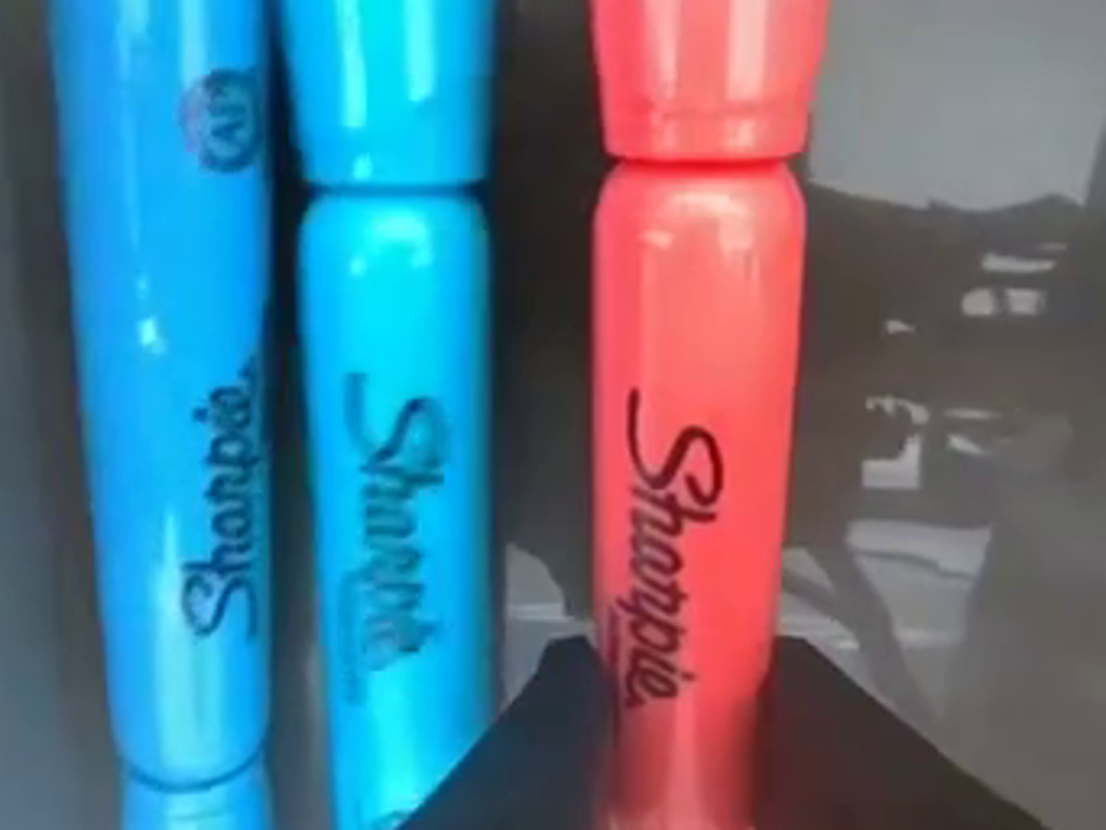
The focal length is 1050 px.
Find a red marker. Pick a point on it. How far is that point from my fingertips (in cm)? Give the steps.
Where the fingertips would meet: at (666, 691), depth ≈ 10.9 cm
Red marker: at (689, 569), depth ≈ 9.0 cm
Forward = object depth − fingertip depth = 9.0 − 10.9 = -1.9 cm
Right of the fingertips ≈ 0.0 cm
Down from the fingertips ≈ -1.4 cm
Total distance = √(forward² + right² + down²) = √((-1.9)² + 0.0² + (-1.4)²) = 2.4 cm
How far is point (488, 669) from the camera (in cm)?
11.4
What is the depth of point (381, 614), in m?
0.105
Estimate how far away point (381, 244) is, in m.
0.092
